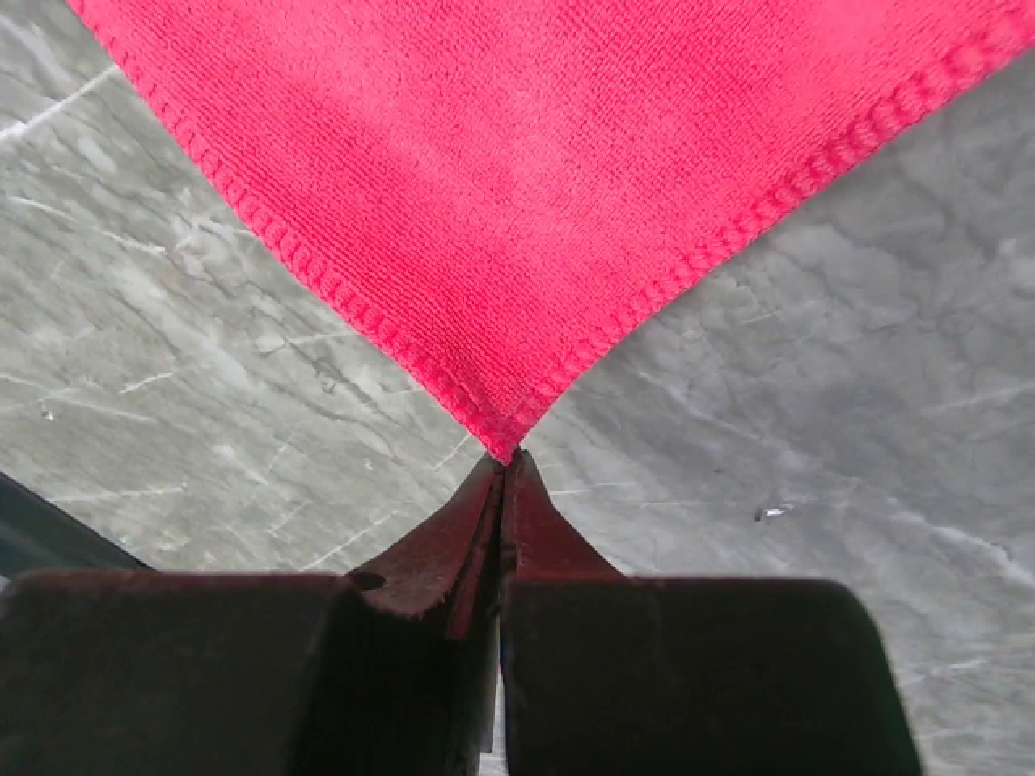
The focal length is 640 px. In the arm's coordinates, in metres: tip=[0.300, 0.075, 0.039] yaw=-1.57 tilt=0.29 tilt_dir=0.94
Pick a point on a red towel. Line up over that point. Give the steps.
Red towel: pixel (494, 178)
Where the gripper would land: (535, 390)
Offset right in the picture ≈ -0.006 m
Offset up in the picture ≈ 0.060 m
Picture right, in the arm's axes = (cos(yaw), sin(yaw)) = (cos(-1.57), sin(-1.57)) = (0.001, -1.000)
Picture up, in the arm's axes = (-sin(yaw), cos(yaw)) = (1.000, 0.001)
Move = offset right · picture right + offset up · picture up = -0.006 · (0.001, -1.000) + 0.060 · (1.000, 0.001) = (0.060, 0.006) m
Target = tip + move = (0.300, 0.075) + (0.060, 0.006) = (0.360, 0.081) m
Distance to move = √(0.060² + 0.006²) = 0.060 m
Lined up before the move (within 0.02 m)? 0.060 ≥ 0.02, so no
